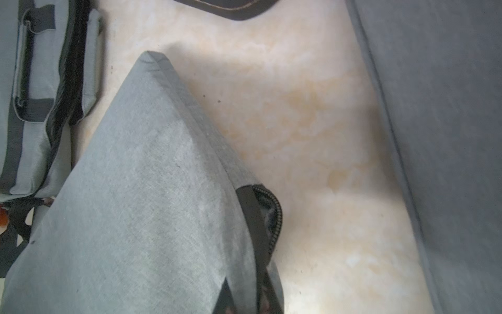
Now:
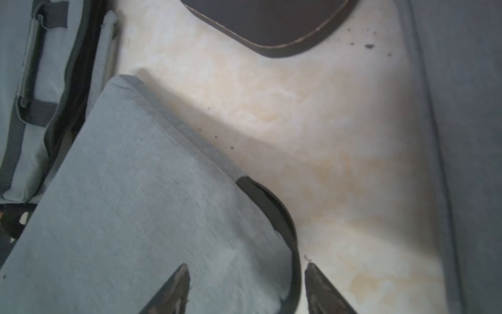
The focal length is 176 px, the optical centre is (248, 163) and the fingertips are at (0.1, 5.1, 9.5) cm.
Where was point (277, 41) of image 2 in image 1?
[244, 2]
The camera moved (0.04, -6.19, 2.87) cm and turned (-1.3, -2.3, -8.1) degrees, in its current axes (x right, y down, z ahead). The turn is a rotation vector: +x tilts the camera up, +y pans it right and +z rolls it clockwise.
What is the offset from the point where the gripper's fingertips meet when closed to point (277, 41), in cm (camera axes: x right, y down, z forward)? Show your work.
Same point in image 1: (244, 2)
Lens distortion: small, but non-square pixels can throw off triangulation
Depth ≈ 15.3 cm
Right of the camera ≈ 2.6 cm
Down from the camera ≈ -9.9 cm
Offset = (right, down, depth) - fingertips = (2.6, -9.9, 15.3) - (0.1, 5.1, 9.5) = (2.5, -15.0, 5.8) cm
Between the fingers? no
